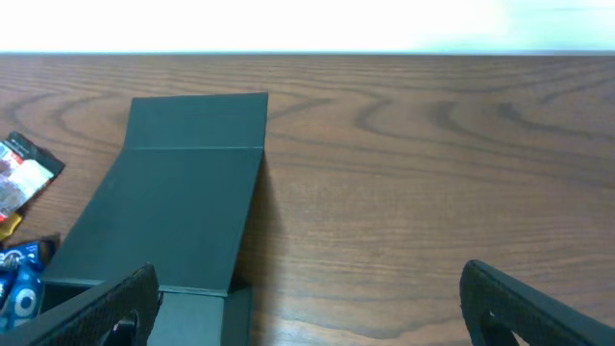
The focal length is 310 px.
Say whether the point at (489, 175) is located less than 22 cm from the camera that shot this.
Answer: no
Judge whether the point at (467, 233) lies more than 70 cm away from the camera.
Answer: no
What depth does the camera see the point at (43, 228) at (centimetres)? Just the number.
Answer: 41.7
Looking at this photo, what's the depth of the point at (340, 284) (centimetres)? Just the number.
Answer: 34.6
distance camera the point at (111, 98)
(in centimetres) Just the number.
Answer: 45.2
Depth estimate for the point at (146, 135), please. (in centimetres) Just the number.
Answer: 42.7
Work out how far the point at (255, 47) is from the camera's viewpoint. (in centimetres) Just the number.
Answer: 43.6
